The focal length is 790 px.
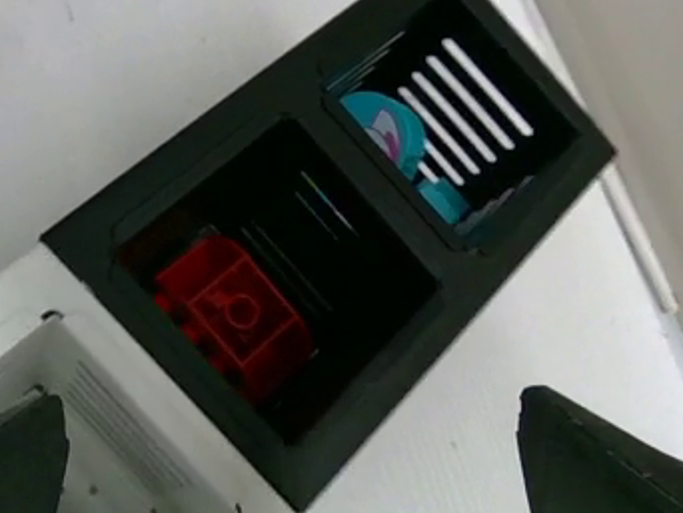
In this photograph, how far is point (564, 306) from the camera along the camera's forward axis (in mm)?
442

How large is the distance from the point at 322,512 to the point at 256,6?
25.9 centimetres

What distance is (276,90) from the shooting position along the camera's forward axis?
0.839ft

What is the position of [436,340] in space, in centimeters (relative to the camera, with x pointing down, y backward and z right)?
(2.7, -25.1, 3.0)

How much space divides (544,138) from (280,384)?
0.141m

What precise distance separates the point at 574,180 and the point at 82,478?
0.706 feet

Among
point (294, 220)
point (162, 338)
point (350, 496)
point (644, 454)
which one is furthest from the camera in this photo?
point (350, 496)

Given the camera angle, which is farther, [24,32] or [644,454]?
[24,32]

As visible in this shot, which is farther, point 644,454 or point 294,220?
point 294,220

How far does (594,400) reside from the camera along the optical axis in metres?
0.430

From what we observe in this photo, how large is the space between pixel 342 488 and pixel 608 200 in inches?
10.03

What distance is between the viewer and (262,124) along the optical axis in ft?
0.816

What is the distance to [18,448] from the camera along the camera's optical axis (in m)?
0.123

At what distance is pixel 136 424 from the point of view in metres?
0.217

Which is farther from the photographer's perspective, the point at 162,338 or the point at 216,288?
the point at 216,288

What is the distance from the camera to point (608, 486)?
10.3 cm

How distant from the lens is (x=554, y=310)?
0.439m

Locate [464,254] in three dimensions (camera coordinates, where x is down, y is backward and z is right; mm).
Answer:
(0, -265, 41)

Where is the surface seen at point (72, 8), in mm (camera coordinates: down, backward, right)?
(-118, -380, -128)

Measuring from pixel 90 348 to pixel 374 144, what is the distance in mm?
113

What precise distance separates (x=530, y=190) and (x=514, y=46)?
0.186 feet

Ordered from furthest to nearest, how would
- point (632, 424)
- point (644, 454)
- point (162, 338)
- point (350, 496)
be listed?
point (632, 424), point (350, 496), point (162, 338), point (644, 454)

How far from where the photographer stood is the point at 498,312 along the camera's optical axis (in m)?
0.423
